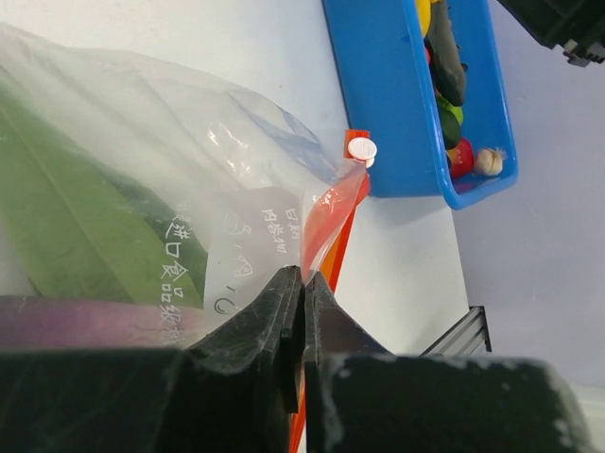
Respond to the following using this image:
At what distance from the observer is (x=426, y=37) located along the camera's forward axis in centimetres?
58.5

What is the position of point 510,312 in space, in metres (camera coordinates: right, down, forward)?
(0.401, 0.166, 0.768)

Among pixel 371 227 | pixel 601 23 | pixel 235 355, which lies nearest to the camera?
pixel 235 355

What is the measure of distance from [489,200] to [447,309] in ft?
0.746

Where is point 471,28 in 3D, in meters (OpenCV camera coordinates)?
(0.273, -0.320, 0.652)

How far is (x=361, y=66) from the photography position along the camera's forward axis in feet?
1.616

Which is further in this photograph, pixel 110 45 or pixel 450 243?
pixel 450 243

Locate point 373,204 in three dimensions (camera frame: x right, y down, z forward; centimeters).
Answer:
(9.7, -3.0, 55.5)

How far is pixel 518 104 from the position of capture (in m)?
0.705

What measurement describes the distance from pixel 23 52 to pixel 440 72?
1.692ft

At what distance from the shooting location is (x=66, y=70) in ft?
0.950

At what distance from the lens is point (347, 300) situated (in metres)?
0.487

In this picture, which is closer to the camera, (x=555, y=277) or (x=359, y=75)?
(x=359, y=75)

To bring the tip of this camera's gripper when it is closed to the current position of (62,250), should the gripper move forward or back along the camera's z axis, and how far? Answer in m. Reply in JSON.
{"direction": "forward", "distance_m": 0.104}

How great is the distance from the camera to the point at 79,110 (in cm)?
28.5

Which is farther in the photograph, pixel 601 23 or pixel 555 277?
pixel 555 277

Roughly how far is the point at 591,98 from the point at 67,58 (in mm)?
730

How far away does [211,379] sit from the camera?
4.3cm

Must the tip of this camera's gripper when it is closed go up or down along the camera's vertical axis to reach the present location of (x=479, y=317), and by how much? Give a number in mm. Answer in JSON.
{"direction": "down", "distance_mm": 160}

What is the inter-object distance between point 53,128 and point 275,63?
25.3cm

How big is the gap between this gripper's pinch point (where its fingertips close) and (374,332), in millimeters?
401

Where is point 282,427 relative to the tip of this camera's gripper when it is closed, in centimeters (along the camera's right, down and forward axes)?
(-0.5, 2.5, -6.1)

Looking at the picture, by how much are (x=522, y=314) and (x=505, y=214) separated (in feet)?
0.638

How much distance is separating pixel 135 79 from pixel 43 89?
2.53 inches

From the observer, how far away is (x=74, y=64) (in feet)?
0.964

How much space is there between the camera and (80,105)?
28.7cm

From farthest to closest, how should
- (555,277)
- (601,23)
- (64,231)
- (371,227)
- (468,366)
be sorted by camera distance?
(555,277), (371,227), (601,23), (64,231), (468,366)
